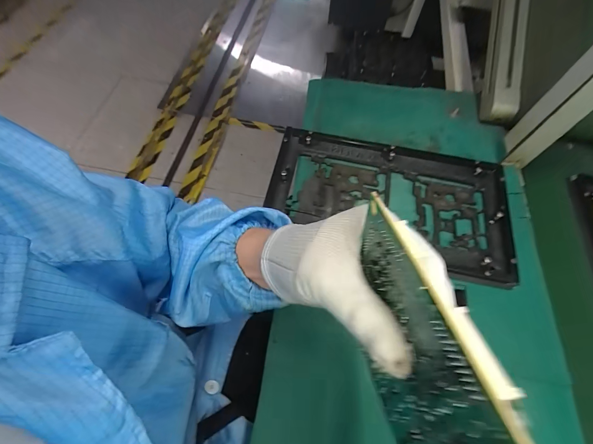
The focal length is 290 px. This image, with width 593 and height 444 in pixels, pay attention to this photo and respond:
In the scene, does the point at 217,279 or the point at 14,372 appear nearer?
the point at 14,372

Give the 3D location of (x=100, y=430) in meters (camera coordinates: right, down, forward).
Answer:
(-0.112, 0.119, 0.168)

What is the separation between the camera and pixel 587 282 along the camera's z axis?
1.301 ft

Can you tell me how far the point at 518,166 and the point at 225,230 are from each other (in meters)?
0.45

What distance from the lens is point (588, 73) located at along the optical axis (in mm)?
317

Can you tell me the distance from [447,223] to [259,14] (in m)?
2.22

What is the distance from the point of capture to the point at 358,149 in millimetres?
452

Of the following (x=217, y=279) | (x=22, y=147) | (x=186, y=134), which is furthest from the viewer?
(x=186, y=134)

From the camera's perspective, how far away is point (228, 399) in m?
0.44

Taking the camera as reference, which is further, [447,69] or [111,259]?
[447,69]

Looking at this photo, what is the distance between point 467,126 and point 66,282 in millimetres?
556

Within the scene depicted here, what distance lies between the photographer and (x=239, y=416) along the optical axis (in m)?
0.42

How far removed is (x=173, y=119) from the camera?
4.679ft

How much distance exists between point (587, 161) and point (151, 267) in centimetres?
66.9

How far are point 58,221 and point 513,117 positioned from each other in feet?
1.92

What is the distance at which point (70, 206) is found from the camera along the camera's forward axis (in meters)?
0.20

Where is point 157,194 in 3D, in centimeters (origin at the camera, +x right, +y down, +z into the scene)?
(-15.6, -3.1, 33.0)

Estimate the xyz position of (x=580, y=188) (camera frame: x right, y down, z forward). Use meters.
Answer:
(0.429, -0.051, 0.444)

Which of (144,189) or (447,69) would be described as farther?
(447,69)

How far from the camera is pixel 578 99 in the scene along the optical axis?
33.4cm

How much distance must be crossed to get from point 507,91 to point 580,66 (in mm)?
137

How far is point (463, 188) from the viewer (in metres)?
0.43

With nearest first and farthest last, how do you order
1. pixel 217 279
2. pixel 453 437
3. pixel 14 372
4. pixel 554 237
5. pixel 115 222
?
pixel 453 437 → pixel 14 372 → pixel 115 222 → pixel 217 279 → pixel 554 237
